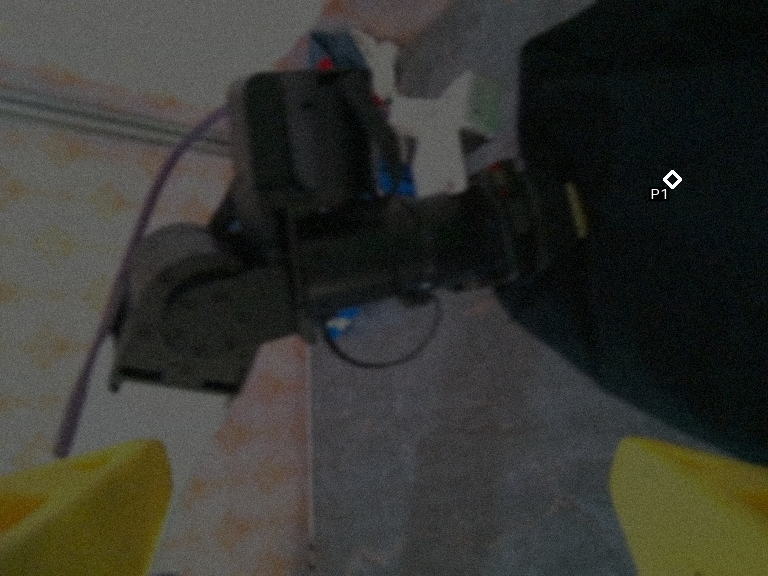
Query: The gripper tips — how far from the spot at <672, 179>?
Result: 23.6 centimetres in a straight line.
